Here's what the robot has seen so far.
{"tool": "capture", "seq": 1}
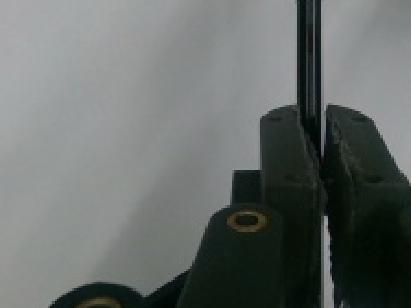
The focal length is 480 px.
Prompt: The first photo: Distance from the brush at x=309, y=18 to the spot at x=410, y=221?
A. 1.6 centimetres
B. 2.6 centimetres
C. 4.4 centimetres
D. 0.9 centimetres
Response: C.

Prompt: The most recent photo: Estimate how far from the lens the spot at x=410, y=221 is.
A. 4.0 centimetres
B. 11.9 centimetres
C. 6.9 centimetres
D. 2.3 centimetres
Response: C.

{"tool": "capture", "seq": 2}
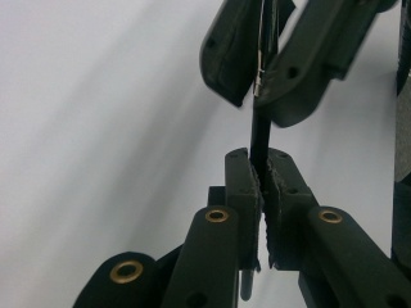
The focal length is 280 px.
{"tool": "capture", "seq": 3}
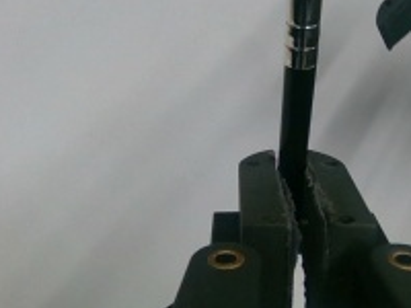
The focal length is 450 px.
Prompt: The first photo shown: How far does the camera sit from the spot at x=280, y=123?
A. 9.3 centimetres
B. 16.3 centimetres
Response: A.

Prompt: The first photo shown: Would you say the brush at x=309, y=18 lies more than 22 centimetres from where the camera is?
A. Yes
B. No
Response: B.

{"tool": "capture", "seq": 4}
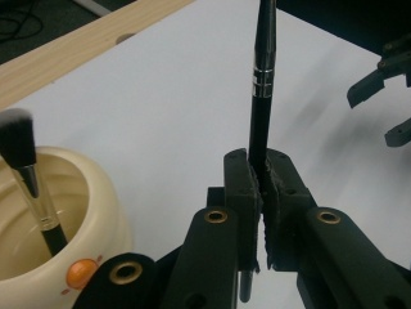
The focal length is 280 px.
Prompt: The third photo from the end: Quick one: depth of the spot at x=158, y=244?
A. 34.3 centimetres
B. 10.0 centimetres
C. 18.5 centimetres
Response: C.

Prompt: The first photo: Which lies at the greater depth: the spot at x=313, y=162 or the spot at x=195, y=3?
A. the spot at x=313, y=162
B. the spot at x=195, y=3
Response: B.

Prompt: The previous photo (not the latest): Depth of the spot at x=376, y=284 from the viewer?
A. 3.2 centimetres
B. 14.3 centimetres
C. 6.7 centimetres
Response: C.

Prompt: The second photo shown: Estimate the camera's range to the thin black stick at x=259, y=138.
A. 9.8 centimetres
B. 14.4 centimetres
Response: A.

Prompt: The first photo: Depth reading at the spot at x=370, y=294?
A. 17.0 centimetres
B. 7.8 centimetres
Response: B.

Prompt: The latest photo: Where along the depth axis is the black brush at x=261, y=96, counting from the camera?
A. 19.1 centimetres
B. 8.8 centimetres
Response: B.

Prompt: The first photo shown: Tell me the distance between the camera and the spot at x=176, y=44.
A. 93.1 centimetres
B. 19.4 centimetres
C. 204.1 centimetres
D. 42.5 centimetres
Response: B.

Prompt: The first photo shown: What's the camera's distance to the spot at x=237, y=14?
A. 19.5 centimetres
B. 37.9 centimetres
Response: A.

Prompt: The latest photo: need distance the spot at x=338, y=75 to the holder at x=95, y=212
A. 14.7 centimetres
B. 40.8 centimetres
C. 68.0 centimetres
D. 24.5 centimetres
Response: B.

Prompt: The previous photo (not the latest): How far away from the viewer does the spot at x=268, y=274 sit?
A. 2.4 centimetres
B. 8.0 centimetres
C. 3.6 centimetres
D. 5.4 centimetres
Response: B.

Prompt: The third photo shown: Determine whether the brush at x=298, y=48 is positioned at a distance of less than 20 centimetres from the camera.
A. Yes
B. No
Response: A.

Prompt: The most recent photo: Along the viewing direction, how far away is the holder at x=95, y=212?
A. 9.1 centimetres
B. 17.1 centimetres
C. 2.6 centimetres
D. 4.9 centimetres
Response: B.

